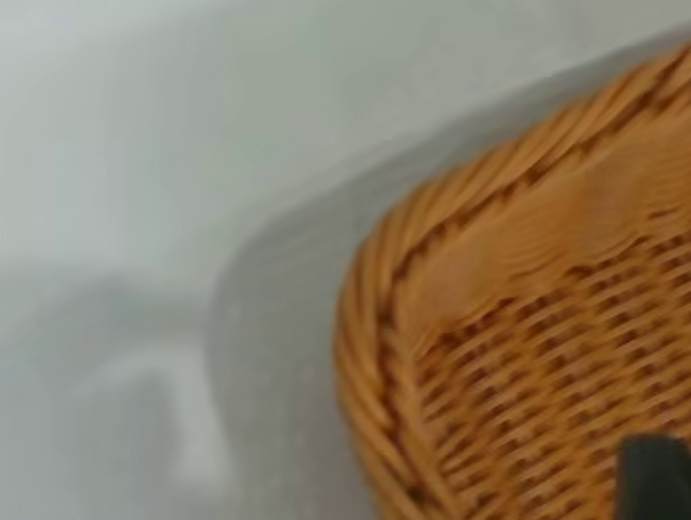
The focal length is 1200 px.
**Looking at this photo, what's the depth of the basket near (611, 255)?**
~31.5 centimetres

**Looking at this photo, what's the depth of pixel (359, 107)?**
~31.0 centimetres

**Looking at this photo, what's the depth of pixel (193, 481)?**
~28.8 centimetres

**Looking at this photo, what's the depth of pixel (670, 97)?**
~24.0 centimetres

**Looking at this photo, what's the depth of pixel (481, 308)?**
~30.5 centimetres

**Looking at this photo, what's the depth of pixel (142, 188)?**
~29.3 centimetres

